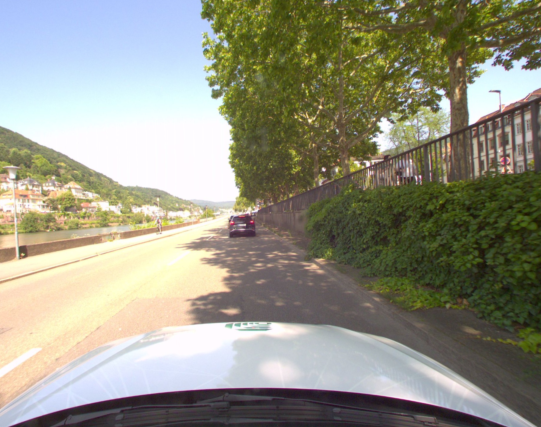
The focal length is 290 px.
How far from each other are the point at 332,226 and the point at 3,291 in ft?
29.7

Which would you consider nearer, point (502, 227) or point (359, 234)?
point (502, 227)

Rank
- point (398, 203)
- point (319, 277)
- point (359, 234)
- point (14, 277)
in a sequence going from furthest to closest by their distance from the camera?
point (14, 277)
point (359, 234)
point (319, 277)
point (398, 203)

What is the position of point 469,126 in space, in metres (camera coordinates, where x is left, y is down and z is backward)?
(-2.89, -1.26, -4.53)

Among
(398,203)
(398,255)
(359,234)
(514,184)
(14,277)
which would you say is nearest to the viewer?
(514,184)

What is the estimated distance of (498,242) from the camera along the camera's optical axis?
3319 millimetres

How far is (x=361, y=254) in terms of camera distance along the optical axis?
7338 millimetres

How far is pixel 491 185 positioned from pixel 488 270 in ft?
3.32

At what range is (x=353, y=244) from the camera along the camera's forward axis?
7.85 metres

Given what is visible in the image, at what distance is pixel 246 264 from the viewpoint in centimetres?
875

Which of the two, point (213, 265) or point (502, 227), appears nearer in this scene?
point (502, 227)

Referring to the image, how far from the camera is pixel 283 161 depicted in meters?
30.5

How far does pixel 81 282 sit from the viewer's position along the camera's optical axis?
23.1ft

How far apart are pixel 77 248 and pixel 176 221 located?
32800 mm

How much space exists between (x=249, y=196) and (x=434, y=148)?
67.7 m

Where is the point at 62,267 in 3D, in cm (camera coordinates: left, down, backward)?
(770, 197, -993)

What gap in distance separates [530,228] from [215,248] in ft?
38.5

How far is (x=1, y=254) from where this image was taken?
35.1ft

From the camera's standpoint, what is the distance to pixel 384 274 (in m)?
6.00

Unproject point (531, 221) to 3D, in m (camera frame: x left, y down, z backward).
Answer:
(-2.58, 0.08, -3.13)

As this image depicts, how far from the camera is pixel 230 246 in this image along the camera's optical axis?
545 inches

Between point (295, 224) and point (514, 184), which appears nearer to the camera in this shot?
point (514, 184)

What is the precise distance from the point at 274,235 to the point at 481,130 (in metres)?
16.2
